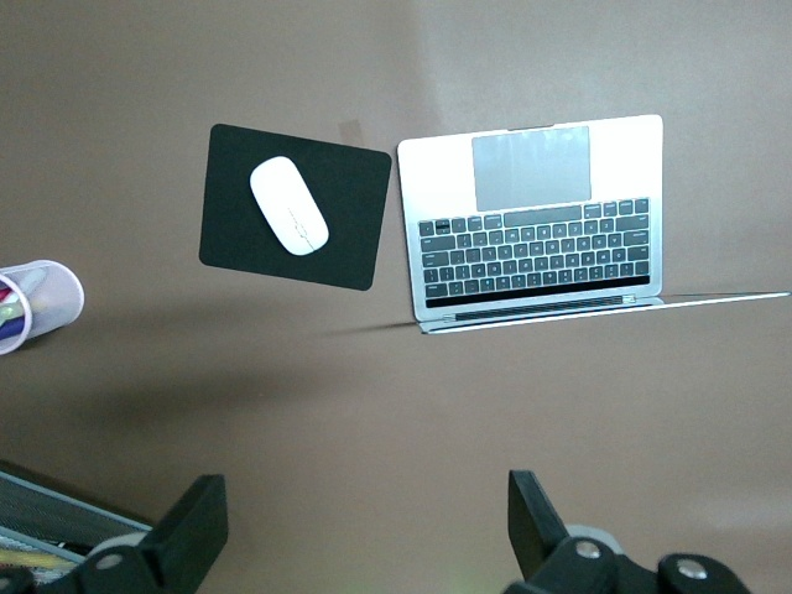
### In the image, which direction should the laptop at pixel x=535, y=223 be nudged to increase its distance from the white mouse at pixel x=285, y=198, right or left?
right

### Which side edge of the image does the laptop at pixel x=535, y=223 manage to be nearer to than the white mouse at pixel x=285, y=198, right or left?
right

